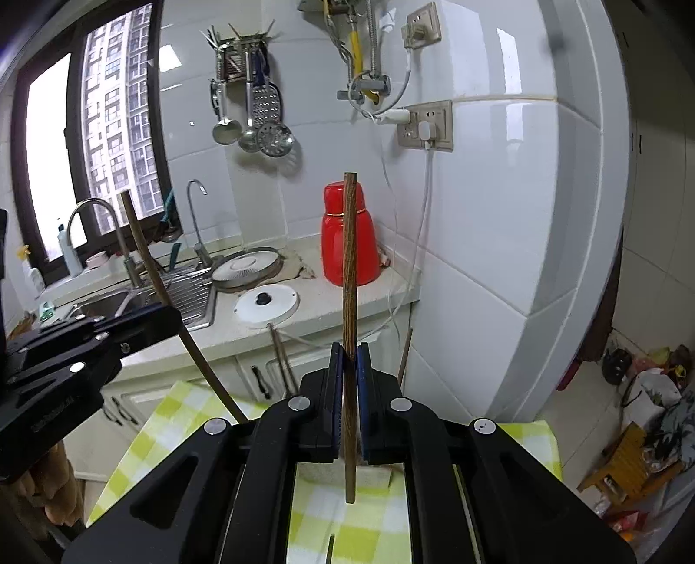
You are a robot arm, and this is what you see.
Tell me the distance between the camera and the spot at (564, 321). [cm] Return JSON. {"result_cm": 41.9}
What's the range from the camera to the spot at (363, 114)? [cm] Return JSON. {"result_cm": 44.5}
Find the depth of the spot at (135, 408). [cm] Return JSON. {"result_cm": 50.5}
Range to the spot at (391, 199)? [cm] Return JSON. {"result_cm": 63.7}
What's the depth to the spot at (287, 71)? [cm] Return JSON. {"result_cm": 58.3}
